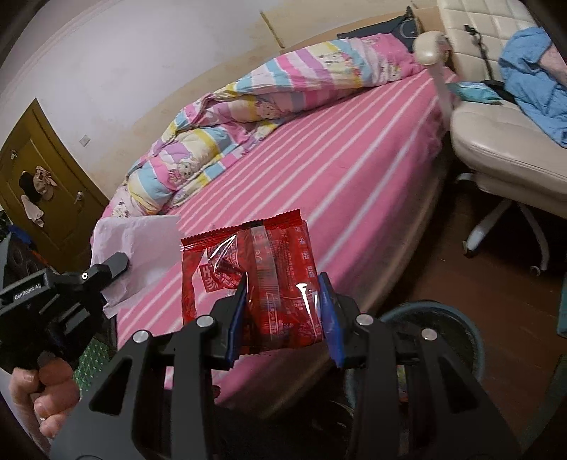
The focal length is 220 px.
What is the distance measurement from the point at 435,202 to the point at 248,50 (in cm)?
224.4

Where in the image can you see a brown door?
(45, 191)

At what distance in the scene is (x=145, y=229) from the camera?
0.14m

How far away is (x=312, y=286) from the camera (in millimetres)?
115

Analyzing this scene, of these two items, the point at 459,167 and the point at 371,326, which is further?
the point at 459,167

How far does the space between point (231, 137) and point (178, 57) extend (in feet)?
4.95

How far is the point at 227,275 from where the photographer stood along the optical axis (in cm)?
12.4

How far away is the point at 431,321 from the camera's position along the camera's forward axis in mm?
351

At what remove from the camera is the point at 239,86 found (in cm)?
68.8

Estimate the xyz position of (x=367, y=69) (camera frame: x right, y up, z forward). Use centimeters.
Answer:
(33.6, 64.0, 66.4)

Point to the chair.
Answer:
[503, 141]

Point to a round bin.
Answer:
(460, 339)

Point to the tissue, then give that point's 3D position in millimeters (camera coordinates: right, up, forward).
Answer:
[138,247], at (-110, -15, 138)

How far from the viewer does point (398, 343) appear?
0.07 metres

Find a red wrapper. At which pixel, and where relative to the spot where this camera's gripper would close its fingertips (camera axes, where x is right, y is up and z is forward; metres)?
[255, 275], offset (-0.017, 0.010, -0.011)

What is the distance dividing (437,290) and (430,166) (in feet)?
1.34

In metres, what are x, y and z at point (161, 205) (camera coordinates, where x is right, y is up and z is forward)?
(-0.491, 0.090, 0.773)

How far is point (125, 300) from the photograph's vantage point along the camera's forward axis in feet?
0.42

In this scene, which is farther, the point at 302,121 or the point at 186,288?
the point at 302,121

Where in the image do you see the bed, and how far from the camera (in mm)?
[336, 151], 482 mm

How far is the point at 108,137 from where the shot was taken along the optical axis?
1.26 metres

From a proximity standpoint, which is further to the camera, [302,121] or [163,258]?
[302,121]

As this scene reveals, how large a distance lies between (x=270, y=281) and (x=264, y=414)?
47.0 centimetres
